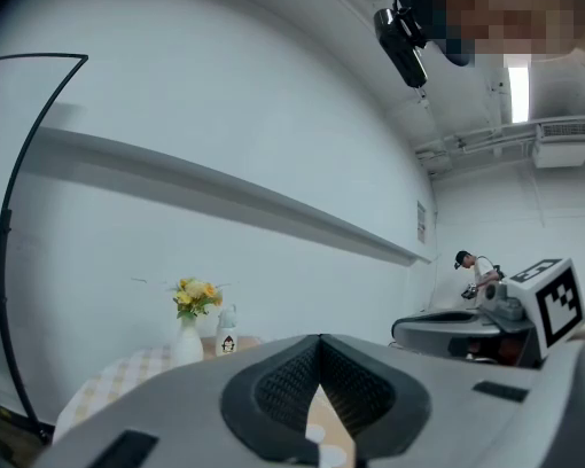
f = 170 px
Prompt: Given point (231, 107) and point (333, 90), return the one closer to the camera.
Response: point (231, 107)

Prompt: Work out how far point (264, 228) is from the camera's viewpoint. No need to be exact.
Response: 1.0m

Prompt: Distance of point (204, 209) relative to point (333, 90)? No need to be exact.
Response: 1.4m

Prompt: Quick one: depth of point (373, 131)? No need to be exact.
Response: 1.5m

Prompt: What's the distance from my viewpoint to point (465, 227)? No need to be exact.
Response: 2.0m

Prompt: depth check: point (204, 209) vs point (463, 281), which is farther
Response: point (463, 281)

